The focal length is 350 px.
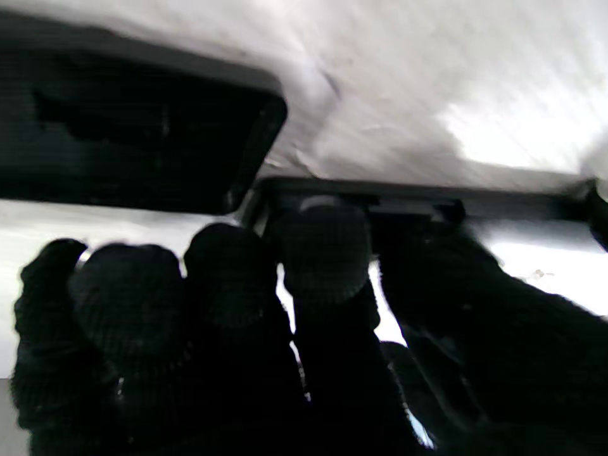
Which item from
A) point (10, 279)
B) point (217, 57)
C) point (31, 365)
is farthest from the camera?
point (10, 279)

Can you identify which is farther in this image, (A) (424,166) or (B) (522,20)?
(A) (424,166)

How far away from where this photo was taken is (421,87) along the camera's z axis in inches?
2.63

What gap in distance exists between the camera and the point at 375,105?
0.068 m

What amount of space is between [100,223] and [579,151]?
0.432 feet

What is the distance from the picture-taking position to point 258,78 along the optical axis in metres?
0.058

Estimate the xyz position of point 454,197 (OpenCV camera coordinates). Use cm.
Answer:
(4.1, -0.8, 9.7)

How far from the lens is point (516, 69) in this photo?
0.220ft

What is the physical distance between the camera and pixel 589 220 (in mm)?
116

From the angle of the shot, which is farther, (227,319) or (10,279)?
(10,279)

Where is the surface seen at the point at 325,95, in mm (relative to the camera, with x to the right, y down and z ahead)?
(4, -24, 64)

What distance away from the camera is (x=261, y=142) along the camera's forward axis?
0.065 m

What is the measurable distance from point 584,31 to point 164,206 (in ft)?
0.276

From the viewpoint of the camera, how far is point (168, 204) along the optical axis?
73mm

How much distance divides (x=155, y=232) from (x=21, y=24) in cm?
6.5

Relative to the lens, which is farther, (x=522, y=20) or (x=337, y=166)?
(x=337, y=166)

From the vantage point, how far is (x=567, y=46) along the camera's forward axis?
64mm

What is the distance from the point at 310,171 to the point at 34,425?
8.6cm

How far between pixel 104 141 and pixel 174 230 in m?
0.046

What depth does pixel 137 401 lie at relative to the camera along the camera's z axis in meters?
0.063

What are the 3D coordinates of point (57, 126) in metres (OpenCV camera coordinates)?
(-0.042, -0.017, 0.055)

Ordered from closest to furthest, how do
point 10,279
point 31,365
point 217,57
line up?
point 217,57
point 31,365
point 10,279

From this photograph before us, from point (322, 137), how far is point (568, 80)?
5.0cm
